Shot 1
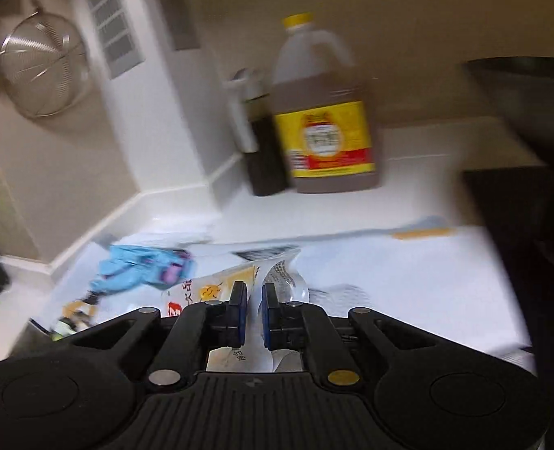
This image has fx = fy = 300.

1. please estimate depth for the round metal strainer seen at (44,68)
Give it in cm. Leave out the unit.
28.9
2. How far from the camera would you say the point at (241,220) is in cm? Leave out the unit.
44.2
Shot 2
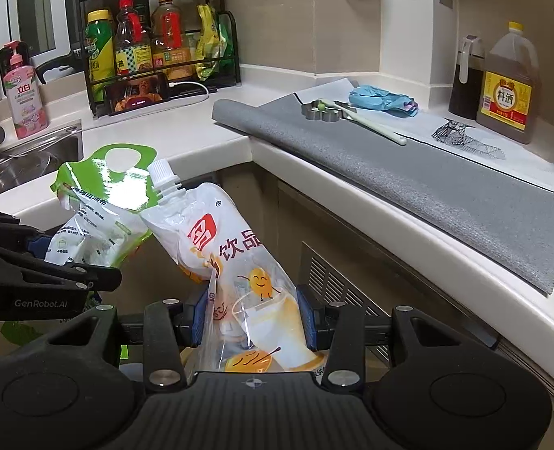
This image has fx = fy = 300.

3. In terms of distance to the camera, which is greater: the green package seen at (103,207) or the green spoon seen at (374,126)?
green spoon
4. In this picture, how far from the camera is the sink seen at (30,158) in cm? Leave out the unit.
47.5
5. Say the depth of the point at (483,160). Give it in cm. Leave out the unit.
34.2
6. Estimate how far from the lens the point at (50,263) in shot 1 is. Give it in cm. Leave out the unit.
34.3
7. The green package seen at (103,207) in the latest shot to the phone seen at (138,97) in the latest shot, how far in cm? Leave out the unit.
55.5
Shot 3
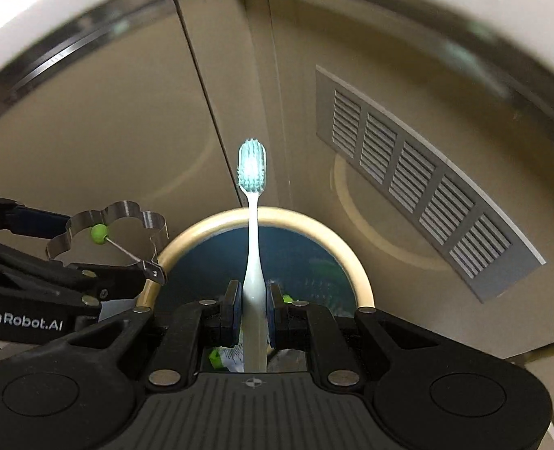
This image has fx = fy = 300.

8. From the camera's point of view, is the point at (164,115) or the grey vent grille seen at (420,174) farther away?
point at (164,115)
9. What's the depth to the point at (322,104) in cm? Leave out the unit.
26.6
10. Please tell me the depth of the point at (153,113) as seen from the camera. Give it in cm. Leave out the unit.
29.3
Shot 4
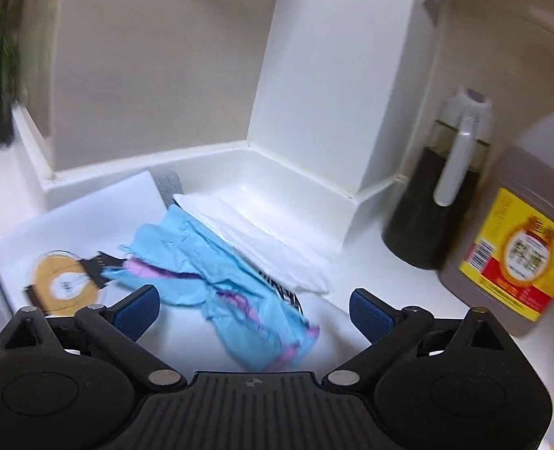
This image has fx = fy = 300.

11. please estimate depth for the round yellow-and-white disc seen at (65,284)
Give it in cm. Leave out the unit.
17.0
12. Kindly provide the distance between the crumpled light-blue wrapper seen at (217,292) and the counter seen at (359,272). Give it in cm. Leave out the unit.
16.7
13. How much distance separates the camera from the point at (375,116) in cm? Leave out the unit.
25.9
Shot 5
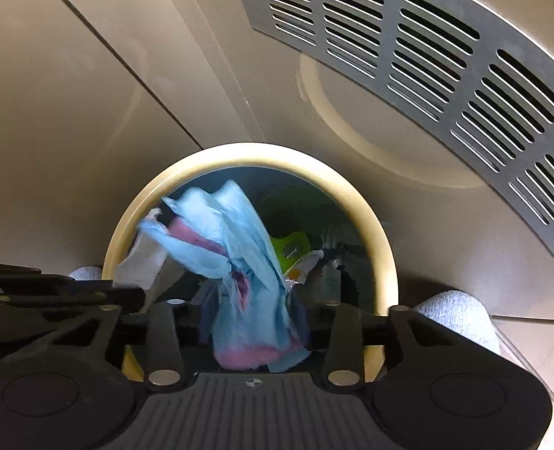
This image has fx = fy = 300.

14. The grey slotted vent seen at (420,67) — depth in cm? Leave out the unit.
10.8
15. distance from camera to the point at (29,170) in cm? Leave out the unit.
20.9
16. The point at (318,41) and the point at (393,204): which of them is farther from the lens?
point at (393,204)
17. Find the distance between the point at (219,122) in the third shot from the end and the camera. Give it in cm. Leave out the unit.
35.9
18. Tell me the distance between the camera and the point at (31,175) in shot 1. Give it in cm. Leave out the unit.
31.7
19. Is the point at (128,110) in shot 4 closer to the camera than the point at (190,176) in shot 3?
Yep
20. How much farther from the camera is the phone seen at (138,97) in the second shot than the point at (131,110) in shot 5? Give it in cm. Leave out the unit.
37.3
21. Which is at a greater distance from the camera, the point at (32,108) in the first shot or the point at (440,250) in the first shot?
point at (32,108) in the first shot
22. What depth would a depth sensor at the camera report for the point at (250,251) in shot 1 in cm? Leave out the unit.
31.4
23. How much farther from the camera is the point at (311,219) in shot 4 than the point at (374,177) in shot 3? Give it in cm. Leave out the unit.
5.7
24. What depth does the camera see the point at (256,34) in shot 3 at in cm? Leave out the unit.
27.8
